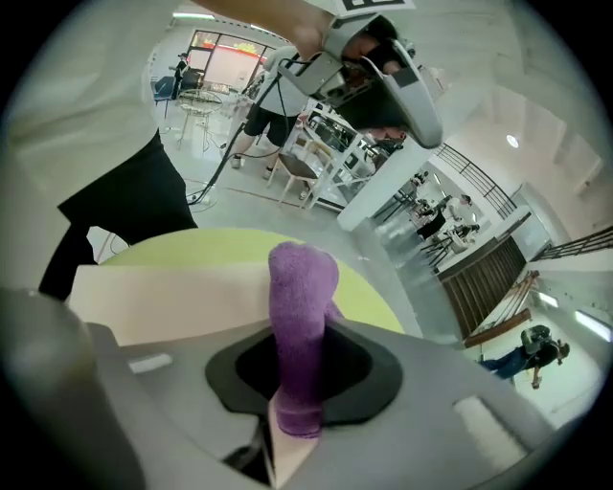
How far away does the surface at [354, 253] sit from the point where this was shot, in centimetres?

167.4 centimetres

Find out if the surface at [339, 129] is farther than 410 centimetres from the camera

No

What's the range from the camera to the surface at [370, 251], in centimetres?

163.2 centimetres

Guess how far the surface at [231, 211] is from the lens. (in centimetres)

120.4 centimetres

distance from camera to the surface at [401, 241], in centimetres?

202.3 centimetres

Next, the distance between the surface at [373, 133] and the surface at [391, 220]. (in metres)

2.659 metres

